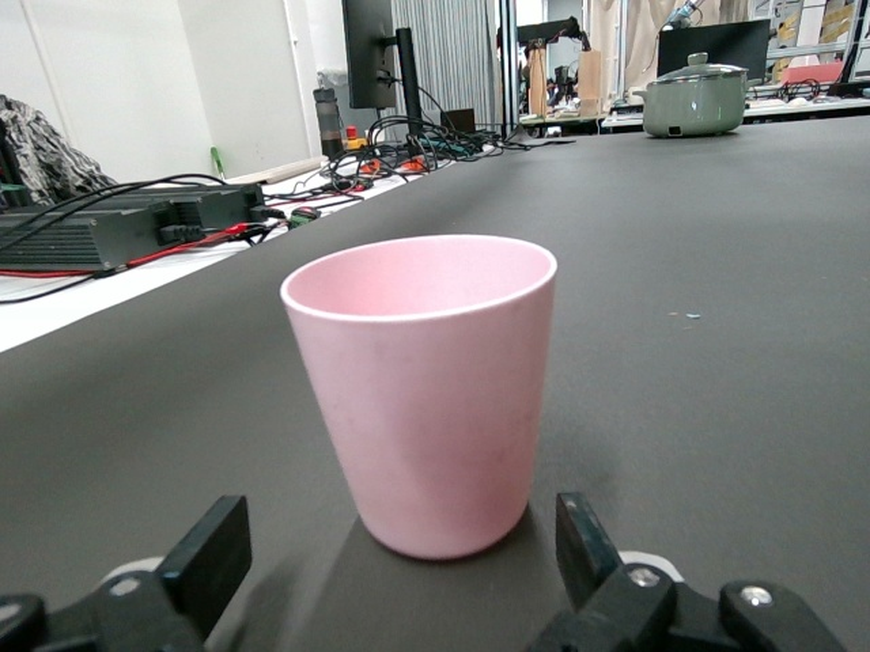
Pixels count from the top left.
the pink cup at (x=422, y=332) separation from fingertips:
8 centimetres
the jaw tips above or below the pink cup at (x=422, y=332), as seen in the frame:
below
